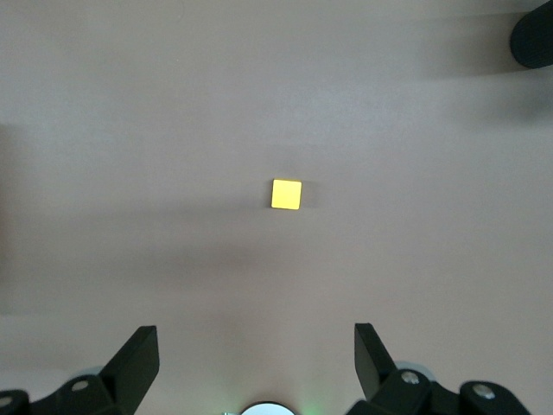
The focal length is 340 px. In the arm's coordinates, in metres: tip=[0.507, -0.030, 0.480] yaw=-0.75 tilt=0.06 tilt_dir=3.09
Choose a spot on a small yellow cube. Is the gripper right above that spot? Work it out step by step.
Small yellow cube: at (287, 190)
Where the gripper would land: (281, 204)
Gap right in the image ≈ 0.010 m
Gap up in the image ≈ 0.024 m
Image right, in the arm's axes = (cos(yaw), sin(yaw)) = (cos(-0.75), sin(-0.75)) = (0.732, -0.682)
Image up, in the arm's axes = (-sin(yaw), cos(yaw)) = (0.682, 0.732)
Move = gap right · image right + gap up · image up = 0.010 · (0.732, -0.682) + 0.024 · (0.682, 0.732) = (0.024, 0.011) m
Goal = tip + move = (0.507, -0.030) + (0.024, 0.011) = (0.531, -0.019) m
Length of the move = √(0.024² + 0.011²) = 0.026 m
Lined up (within 0.02 m)? 0.026 ≥ 0.02, so no
